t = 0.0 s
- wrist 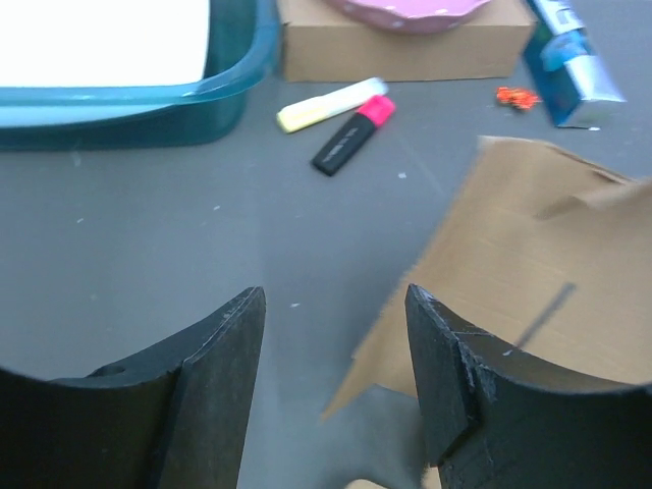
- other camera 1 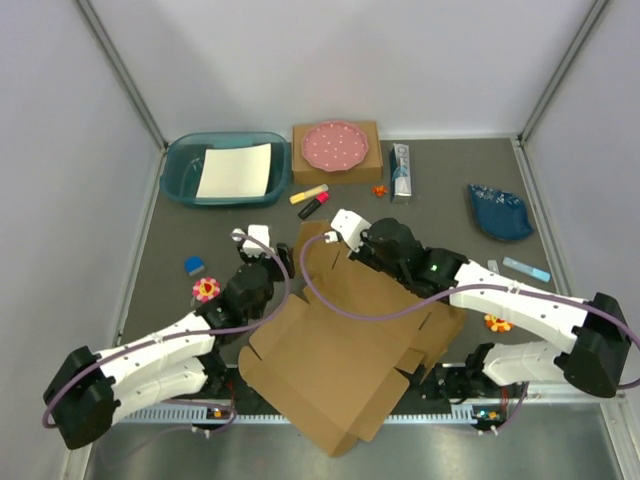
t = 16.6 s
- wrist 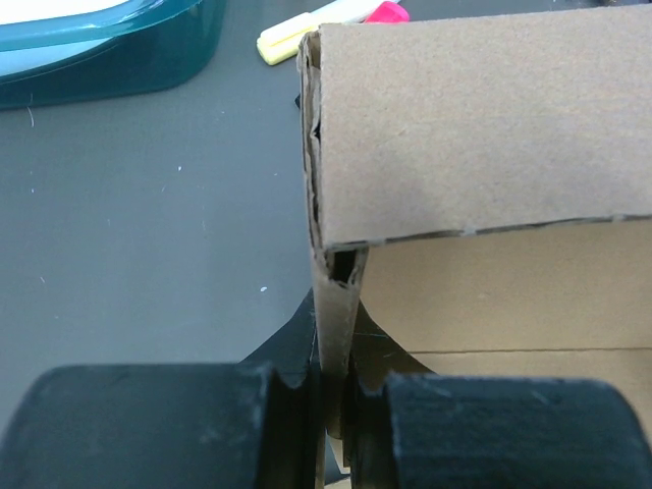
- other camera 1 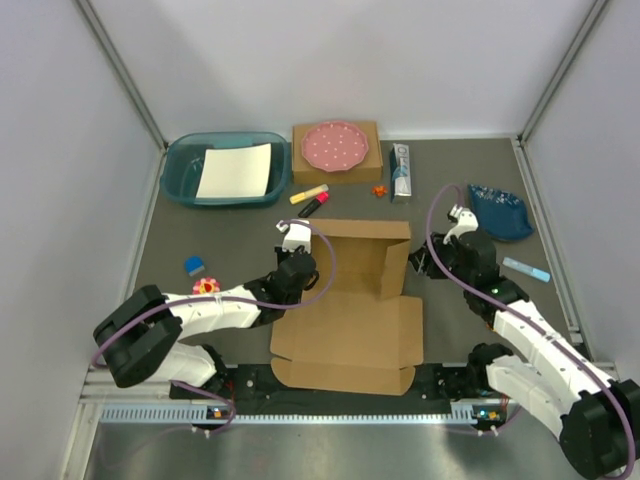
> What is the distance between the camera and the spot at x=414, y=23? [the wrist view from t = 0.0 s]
35.7 centimetres
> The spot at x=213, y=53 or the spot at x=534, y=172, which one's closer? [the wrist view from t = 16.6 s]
the spot at x=534, y=172
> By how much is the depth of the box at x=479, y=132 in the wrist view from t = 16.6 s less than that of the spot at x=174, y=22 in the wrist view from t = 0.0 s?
29.0 centimetres
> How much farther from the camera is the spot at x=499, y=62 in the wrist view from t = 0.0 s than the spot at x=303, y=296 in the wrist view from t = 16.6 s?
19.7 centimetres
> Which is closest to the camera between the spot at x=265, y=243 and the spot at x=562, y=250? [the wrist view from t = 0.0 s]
the spot at x=562, y=250
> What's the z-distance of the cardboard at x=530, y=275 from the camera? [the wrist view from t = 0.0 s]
21.5 centimetres
